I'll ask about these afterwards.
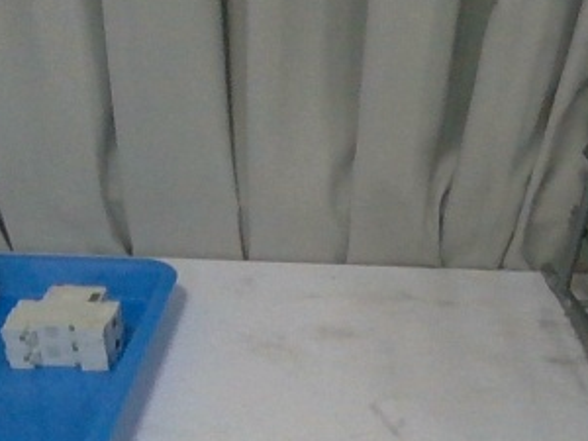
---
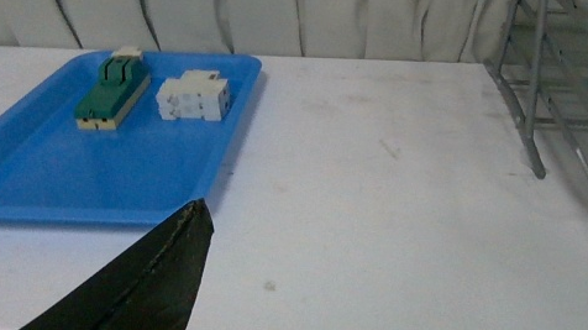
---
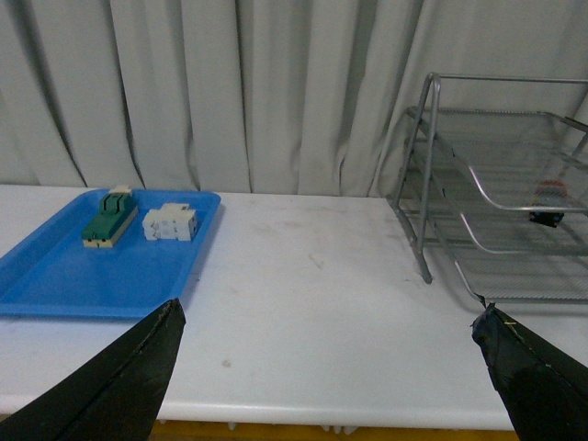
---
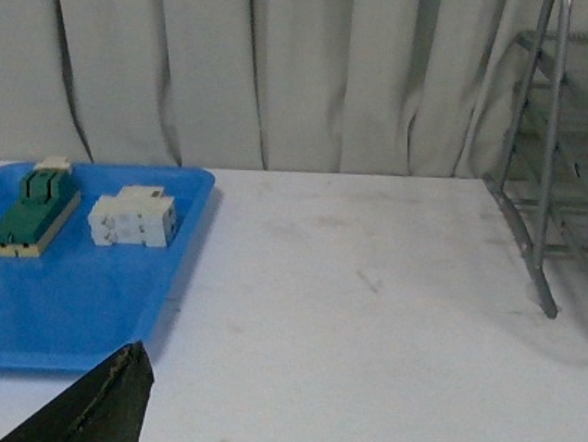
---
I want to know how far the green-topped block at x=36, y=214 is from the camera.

59.1cm

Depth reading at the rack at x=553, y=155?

52.5cm

